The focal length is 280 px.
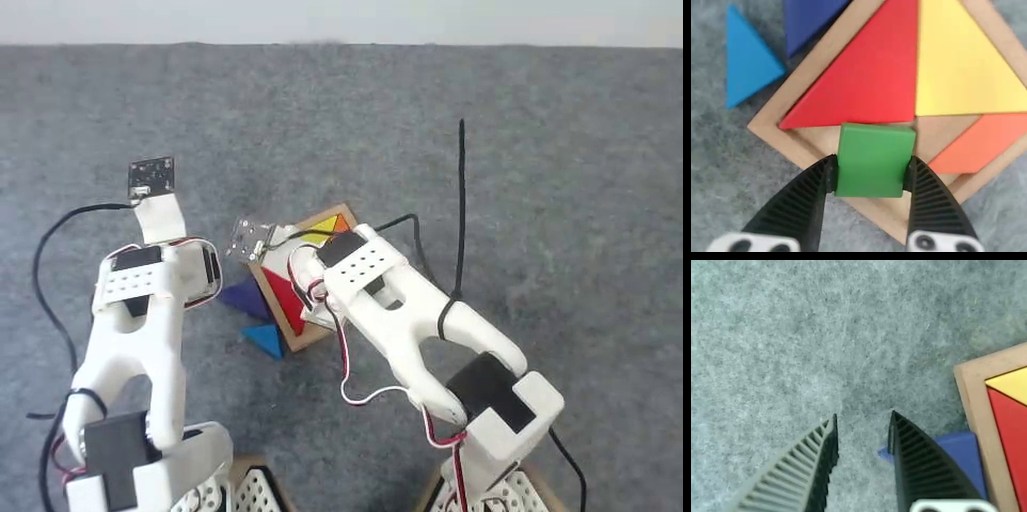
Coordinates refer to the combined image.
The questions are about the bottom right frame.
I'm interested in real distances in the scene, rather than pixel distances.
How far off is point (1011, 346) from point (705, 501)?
0.170 m

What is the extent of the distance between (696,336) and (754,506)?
9.3 cm

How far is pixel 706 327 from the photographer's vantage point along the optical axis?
0.137 m

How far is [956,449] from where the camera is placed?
0.133 metres

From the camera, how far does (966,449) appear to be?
0.134 meters

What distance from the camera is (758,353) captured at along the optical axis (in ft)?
0.454

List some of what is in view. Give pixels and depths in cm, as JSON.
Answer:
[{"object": "tabletop", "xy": [763, 312], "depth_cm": 13.6}]

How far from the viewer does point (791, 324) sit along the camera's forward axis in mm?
137

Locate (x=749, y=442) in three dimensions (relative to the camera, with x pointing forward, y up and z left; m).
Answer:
(0.143, -0.028, 0.054)

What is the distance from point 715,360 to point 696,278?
38 millimetres

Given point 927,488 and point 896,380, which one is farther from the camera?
point 896,380

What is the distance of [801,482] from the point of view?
90 millimetres

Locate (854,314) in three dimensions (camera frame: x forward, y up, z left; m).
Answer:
(0.137, 0.034, 0.002)

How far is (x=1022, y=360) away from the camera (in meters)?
0.129

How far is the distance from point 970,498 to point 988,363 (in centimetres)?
7.0

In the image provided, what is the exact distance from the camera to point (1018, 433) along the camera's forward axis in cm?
13.3

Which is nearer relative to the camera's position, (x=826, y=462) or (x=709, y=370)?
(x=826, y=462)
